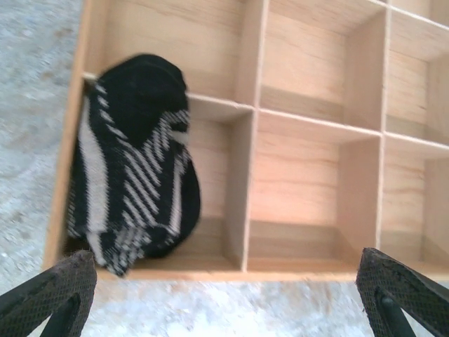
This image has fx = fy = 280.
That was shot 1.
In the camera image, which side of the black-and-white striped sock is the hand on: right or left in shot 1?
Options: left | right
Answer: right
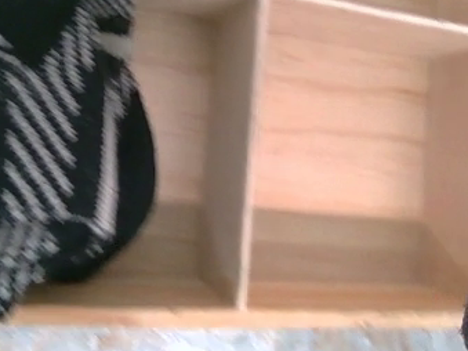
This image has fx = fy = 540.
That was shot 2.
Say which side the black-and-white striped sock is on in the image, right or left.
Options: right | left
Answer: left
